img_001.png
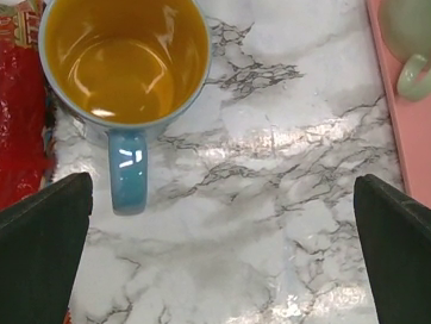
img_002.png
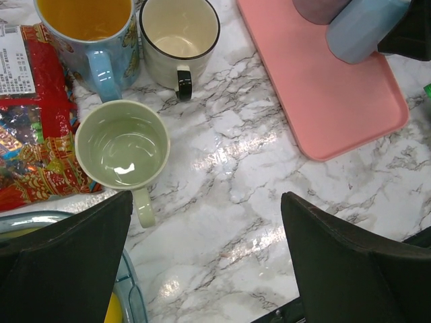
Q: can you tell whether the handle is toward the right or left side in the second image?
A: left
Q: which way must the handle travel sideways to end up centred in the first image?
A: right
